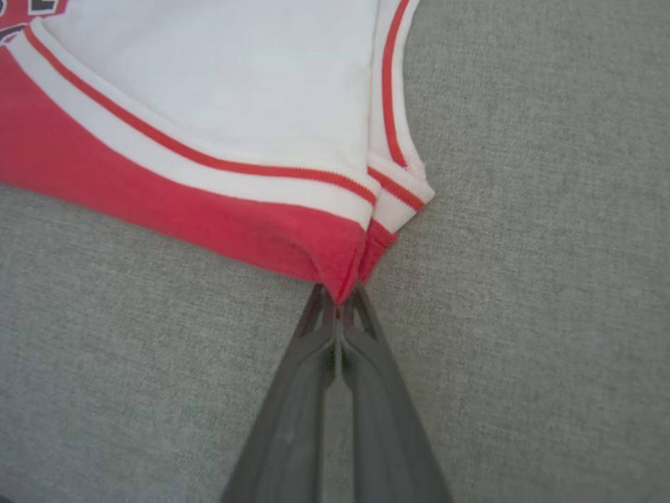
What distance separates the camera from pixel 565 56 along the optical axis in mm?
128

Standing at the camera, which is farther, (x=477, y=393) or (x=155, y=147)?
(x=155, y=147)

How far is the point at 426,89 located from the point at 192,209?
93 millimetres

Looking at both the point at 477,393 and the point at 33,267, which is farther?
the point at 33,267

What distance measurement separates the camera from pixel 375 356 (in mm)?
72

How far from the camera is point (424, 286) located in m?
0.10

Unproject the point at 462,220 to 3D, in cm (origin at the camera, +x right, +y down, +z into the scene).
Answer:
(3.9, -1.0, 10.5)

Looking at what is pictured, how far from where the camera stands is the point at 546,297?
9.8cm

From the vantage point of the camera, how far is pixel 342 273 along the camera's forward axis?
0.09m

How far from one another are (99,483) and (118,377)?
0.100ft

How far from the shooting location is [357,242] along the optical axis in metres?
0.10

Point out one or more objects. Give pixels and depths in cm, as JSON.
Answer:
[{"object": "garment", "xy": [182, 91], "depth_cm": 12.5}]

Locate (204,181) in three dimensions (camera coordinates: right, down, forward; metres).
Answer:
(-0.041, -0.022, 0.110)

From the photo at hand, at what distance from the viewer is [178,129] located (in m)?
0.12

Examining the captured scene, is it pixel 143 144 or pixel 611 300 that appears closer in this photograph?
pixel 611 300

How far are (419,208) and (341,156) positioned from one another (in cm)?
3.0

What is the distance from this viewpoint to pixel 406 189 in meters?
0.11

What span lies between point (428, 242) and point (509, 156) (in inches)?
1.67
